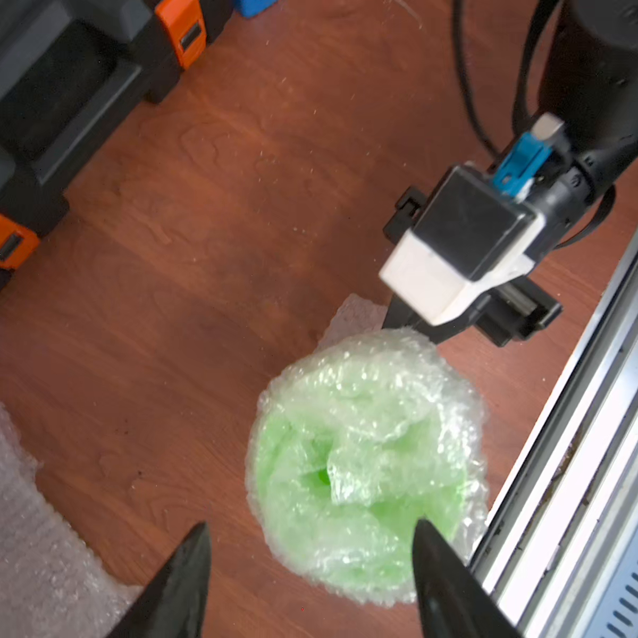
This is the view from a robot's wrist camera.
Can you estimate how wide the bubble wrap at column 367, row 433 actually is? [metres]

roughly 0.094 m

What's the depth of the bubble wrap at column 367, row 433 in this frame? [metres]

roughly 0.141 m

